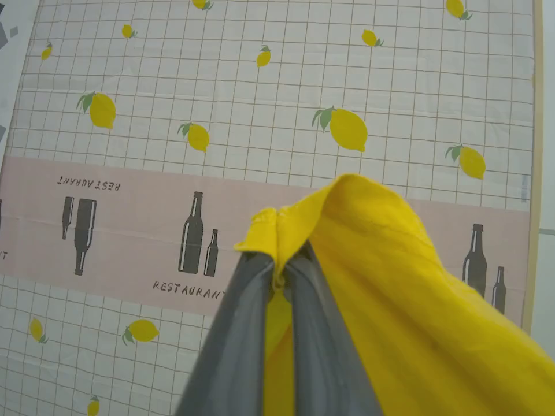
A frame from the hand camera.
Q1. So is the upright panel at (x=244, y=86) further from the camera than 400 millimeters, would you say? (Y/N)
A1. Y

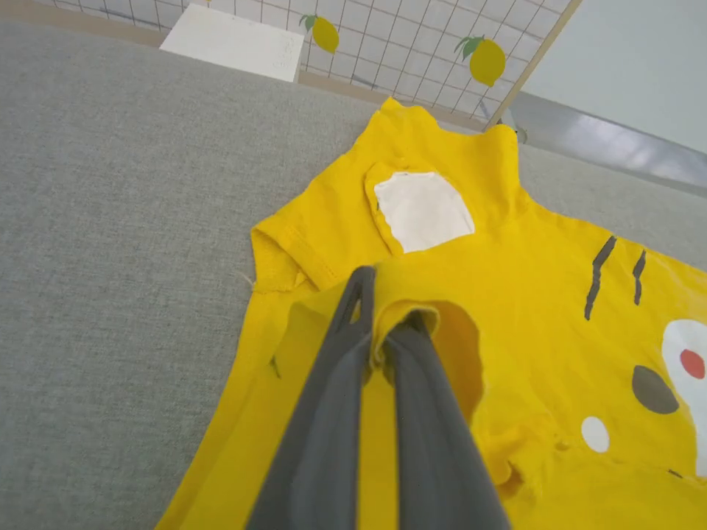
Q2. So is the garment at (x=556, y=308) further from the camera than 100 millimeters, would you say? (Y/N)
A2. Y

